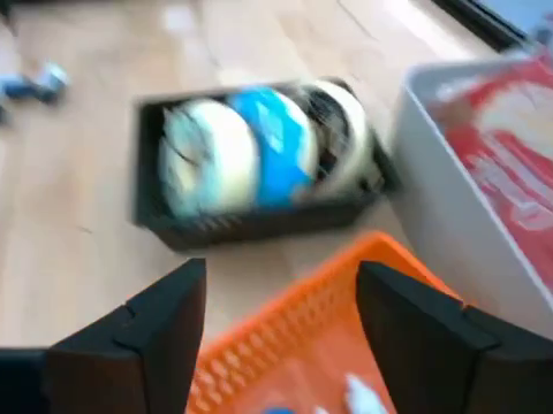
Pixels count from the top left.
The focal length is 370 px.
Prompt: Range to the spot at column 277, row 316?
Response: about 6.6 inches

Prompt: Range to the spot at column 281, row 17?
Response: about 17.3 inches

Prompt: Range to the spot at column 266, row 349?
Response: about 7.0 inches

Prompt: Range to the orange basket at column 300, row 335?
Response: about 7.7 inches

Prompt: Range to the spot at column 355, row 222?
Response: about 9.7 inches

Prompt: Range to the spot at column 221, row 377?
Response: about 6.5 inches

